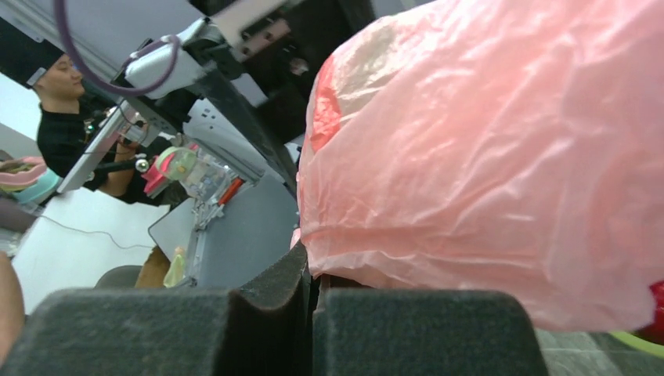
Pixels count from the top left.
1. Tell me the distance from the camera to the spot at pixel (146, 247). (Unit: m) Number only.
2.72
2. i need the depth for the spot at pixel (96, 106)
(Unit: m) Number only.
1.26
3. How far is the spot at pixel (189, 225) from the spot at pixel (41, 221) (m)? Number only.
2.04
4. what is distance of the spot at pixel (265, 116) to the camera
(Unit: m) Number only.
0.29
